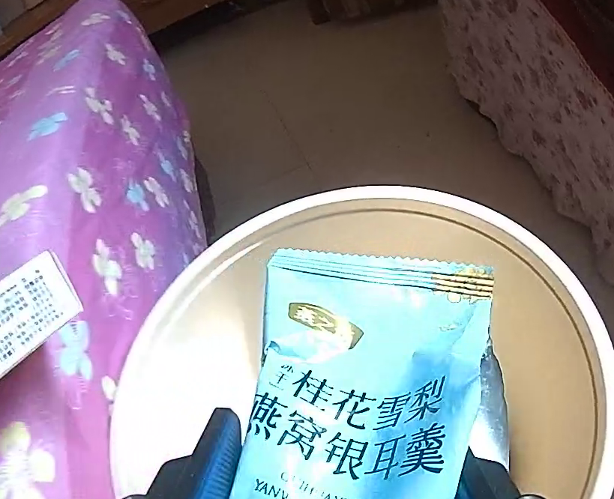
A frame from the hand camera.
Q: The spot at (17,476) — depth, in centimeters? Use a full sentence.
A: The spot at (17,476) sits 13.5 centimeters from the camera.
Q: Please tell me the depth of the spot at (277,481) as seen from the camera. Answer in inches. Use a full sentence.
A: The estimated depth of the spot at (277,481) from the camera is 3.6 inches.
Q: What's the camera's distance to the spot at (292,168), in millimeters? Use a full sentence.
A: In this image, the depth of the spot at (292,168) is roughly 896 millimeters.
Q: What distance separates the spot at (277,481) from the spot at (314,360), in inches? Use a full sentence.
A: The distance from the spot at (277,481) to the spot at (314,360) is 1.3 inches.
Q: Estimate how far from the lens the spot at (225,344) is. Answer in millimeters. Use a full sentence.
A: Measured from the camera, the spot at (225,344) is 313 millimeters away.
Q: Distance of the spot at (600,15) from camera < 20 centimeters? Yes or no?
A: No.
